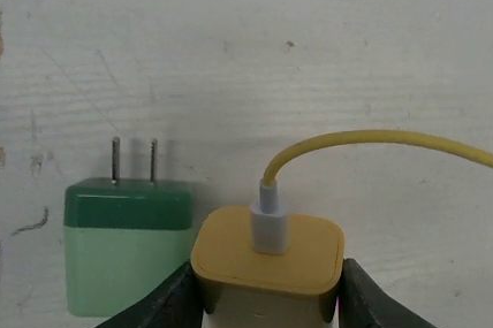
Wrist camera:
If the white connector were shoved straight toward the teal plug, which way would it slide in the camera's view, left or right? left
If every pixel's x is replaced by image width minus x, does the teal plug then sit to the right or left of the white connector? right
